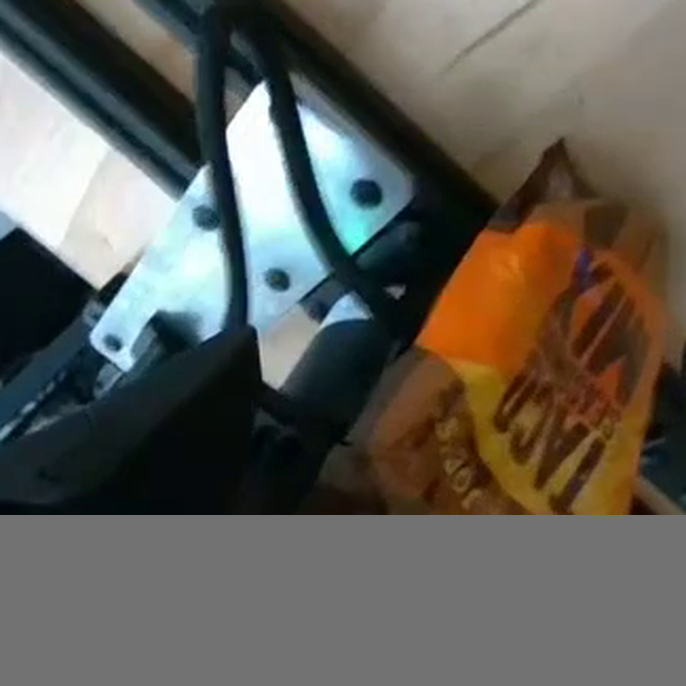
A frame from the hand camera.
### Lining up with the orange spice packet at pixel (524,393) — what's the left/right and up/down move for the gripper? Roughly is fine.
right: 0.02 m and down: 0.02 m

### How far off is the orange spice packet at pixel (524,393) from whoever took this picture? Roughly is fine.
0.14 m

